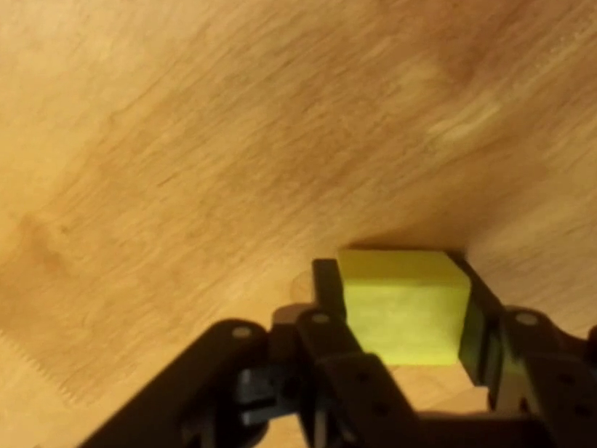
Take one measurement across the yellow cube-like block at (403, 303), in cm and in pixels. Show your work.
True size: about 3.5 cm
Edges: (403, 365), (404, 250)
Apparent size = sqrt((404 - 403)^2 + (365 - 250)^2) = 115 px
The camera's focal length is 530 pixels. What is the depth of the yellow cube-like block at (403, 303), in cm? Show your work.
Depth = focal length * true size / apparent size = 530 * 3.5 / 115 = 16.1 cm
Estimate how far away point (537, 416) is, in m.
0.091
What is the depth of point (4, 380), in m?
0.255
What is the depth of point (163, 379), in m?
0.103
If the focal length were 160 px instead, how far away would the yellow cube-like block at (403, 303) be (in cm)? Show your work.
Depth = focal length * true size / apparent size = 160 * 3.5 / 115 = 4.9 cm
